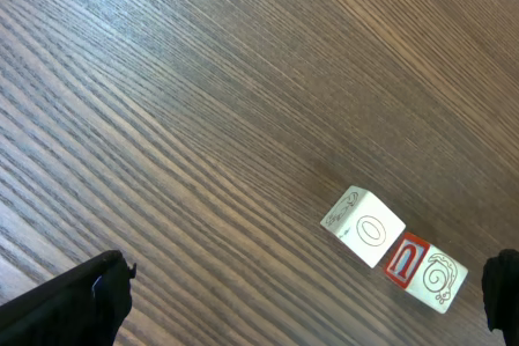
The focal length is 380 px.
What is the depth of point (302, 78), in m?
0.22
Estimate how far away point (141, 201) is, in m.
0.20
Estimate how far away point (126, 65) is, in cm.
19.8
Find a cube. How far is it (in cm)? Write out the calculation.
Location: (360, 219)
Edge pixels: (337, 201), (390, 246)
Apparent size = √((390 - 337)² + (246 - 201)²) = 70 px
Physical size ≈ 3.8 cm
Depth = focal length · physical size / apparent size = 380 · 3.8 / 70 = 20.6 cm
